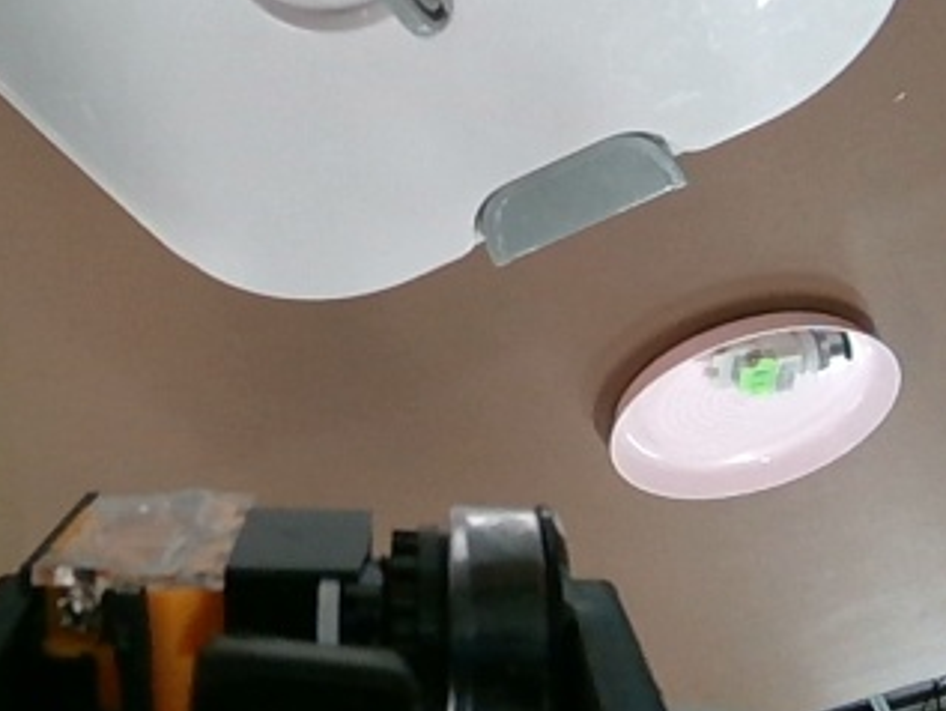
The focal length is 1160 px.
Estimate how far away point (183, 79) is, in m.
0.306
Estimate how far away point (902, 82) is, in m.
0.551
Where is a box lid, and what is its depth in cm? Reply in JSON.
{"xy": [305, 94], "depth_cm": 31.3}
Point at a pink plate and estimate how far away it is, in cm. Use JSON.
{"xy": [756, 407], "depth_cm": 72.1}
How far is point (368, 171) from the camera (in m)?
0.336
